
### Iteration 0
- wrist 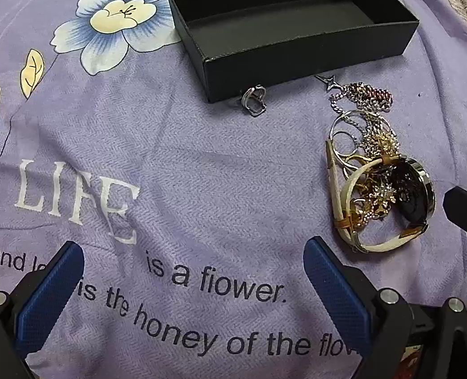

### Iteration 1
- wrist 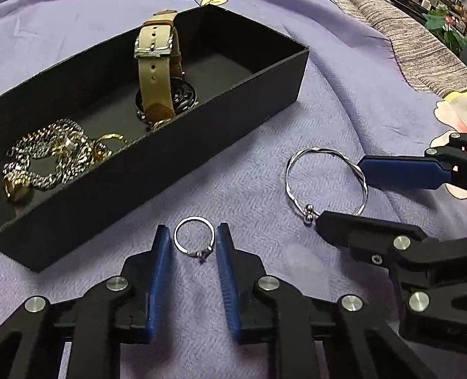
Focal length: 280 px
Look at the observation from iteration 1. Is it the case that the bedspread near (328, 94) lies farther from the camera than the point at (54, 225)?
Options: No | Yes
Yes
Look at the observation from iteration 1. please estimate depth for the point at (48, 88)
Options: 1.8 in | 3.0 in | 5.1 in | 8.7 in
5.1 in
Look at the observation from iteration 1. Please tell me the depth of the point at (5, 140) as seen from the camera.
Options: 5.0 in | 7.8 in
5.0 in
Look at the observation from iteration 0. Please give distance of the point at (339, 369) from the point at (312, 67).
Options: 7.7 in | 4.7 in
7.7 in
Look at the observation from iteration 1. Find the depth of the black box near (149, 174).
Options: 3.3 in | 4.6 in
4.6 in
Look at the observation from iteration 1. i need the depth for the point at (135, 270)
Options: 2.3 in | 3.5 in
3.5 in
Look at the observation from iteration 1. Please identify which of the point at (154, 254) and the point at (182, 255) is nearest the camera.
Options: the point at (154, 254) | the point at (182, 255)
the point at (154, 254)
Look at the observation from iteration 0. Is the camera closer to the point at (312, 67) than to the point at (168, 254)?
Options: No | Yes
No
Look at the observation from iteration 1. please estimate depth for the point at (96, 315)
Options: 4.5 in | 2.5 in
2.5 in
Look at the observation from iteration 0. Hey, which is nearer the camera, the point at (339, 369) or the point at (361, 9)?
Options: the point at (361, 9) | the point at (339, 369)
the point at (339, 369)
